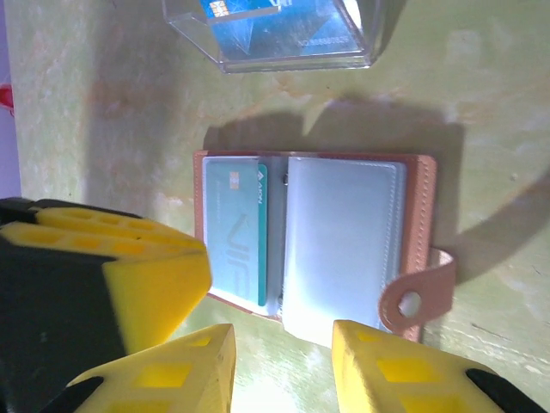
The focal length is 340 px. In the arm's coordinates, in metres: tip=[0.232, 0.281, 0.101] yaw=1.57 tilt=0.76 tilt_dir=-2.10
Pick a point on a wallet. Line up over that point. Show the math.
Wallet: at (315, 237)
Going straight down, the gripper lands at: (390, 274)
Error right in the picture ≈ -0.038 m
Error up in the picture ≈ 0.015 m
Picture right, in the arm's axes = (cos(yaw), sin(yaw)) = (cos(1.57), sin(1.57)) = (0.001, 1.000)
Picture up, in the arm's axes = (-sin(yaw), cos(yaw)) = (-1.000, 0.001)
Move = error right × picture right + error up × picture up = -0.038 × (0.001, 1.000) + 0.015 × (-1.000, 0.001) = (-0.015, -0.038) m
New position = tip + move = (0.232, 0.281) + (-0.015, -0.038) = (0.217, 0.243) m
Length of the move = √((-0.015)² + (-0.038)²) = 0.041 m
Lined up to begin with (within 0.02 m)? 0.041 ≥ 0.02, so no
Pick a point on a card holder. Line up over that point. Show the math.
Card holder: at (415, 297)
Going straight down, the gripper lands at: (390, 274)
Error right in the picture ≈ 0.019 m
Error up in the picture ≈ 0.000 m
Picture right, in the arm's axes = (cos(yaw), sin(yaw)) = (cos(1.57), sin(1.57)) = (0.001, 1.000)
Picture up, in the arm's axes = (-sin(yaw), cos(yaw)) = (-1.000, 0.001)
Move = error right × picture right + error up × picture up = 0.019 × (0.001, 1.000) + 0.000 × (-1.000, 0.001) = (0.000, 0.019) m
New position = tip + move = (0.232, 0.281) + (0.000, 0.019) = (0.232, 0.300) m
Length of the move = √(0.000² + 0.019²) = 0.019 m
Lined up to begin with (within 0.02 m)? 0.019 < 0.02, so yes
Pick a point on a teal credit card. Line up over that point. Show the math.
Teal credit card: at (235, 182)
Going straight down, the gripper lands at: (390, 274)
Error right in the picture ≈ -0.095 m
Error up in the picture ≈ 0.043 m
Picture right, in the arm's axes = (cos(yaw), sin(yaw)) = (cos(1.57), sin(1.57)) = (0.001, 1.000)
Picture up, in the arm's axes = (-sin(yaw), cos(yaw)) = (-1.000, 0.001)
Move = error right × picture right + error up × picture up = -0.095 × (0.001, 1.000) + 0.043 × (-1.000, 0.001) = (-0.043, -0.095) m
New position = tip + move = (0.232, 0.281) + (-0.043, -0.095) = (0.189, 0.186) m
Length of the move = √((-0.043)² + (-0.095)²) = 0.104 m
Lined up to begin with (within 0.02 m)? 0.104 ≥ 0.02, so no
